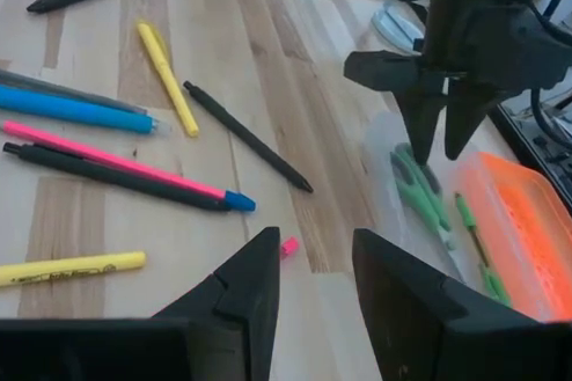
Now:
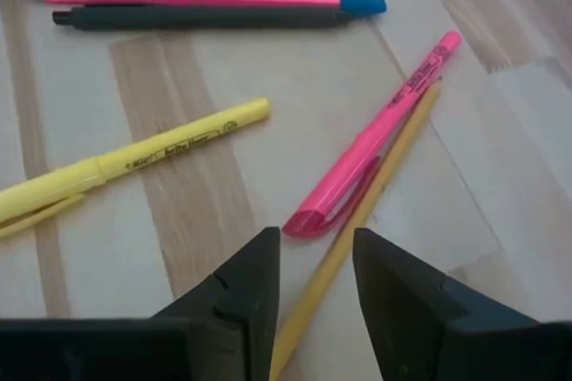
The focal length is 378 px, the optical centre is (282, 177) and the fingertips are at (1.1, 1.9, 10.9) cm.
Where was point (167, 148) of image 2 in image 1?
[52, 273]
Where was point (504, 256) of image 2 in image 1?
out of view
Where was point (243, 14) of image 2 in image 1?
[151, 185]
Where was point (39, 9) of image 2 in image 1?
out of view
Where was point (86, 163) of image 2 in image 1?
out of view
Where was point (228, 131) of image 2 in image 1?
[107, 271]
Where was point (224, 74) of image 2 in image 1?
[121, 224]
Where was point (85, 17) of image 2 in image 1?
[29, 153]
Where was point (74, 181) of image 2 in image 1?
out of view
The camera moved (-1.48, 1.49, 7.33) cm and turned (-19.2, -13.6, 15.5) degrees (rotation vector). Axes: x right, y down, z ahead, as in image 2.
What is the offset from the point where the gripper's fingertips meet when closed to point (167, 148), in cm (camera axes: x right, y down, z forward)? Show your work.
Match in image 1: (52, 273)
Lens distortion: small
Without the rotation = (52, 273) rotated by (19.2, 13.6, -15.5) degrees = (181, 181)
Parallax in y = 181 - 148 = 33 px
Pixels from centre = 181 - 177 = 4 px
Depth = (focal length * move down - pixels from centre * move ahead) / parallax = (378 * 1.49 - 4 * 7.33) / 33 = (563.22 - 29.32) / 33 = 533.9 / 33 = 16.2 cm
Right of the camera = (x - centre x) * depth / focal length = (167 - 282) * 16.2 / 378 = -4.9 cm
Down from the camera = (y - centre y) * depth / focal length = (148 - 177) * 16.2 / 378 = -1.2 cm
Offset = (right, down, depth) - fingertips = (-4.9, -1.2, 16.2) - (1.1, 1.9, 10.9) = (-6.0, -3.1, 5.3) cm
Between the fingers? no
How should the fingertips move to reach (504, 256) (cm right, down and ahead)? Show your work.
Match in image 1: out of view, so can't triangulate
Estimated depth ≈ 15.8 cm
Right of the camera = (x - centre x) * depth / focal length = (504 - 282) * 15.8 / 378 = 9.3 cm
Down from the camera = (y - centre y) * depth / focal length = (256 - 177) * 15.8 / 378 = 3.3 cm
Offset = (right, down, depth) - fingertips = (9.3, 3.3, 15.8) - (1.1, 1.9, 10.9) = (8.2, 1.4, 4.9) cm
Between the fingers? no
